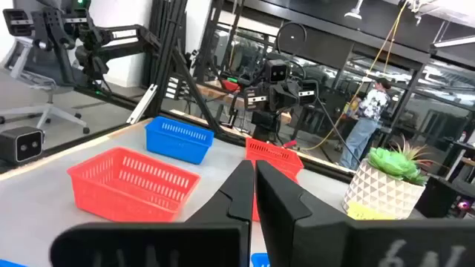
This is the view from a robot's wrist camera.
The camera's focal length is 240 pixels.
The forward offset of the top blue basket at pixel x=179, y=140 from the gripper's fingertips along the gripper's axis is 39 cm.
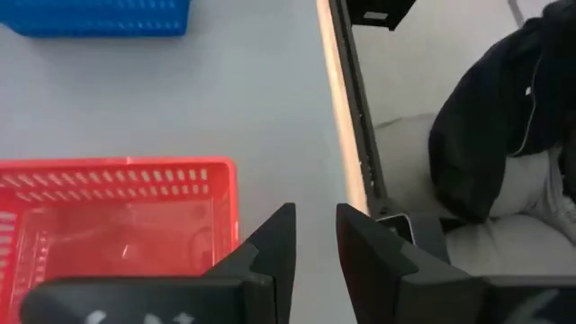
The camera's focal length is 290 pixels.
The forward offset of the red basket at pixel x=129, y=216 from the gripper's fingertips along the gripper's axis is 8 cm.
